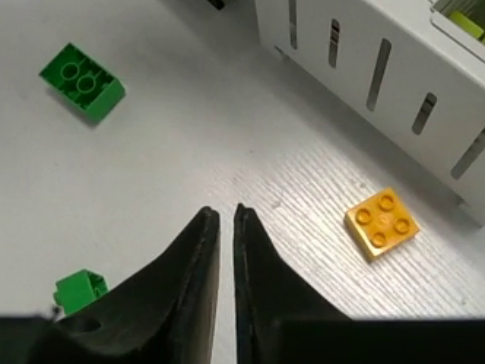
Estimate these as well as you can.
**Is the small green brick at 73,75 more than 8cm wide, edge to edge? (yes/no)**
no

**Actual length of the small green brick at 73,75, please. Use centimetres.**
5.3

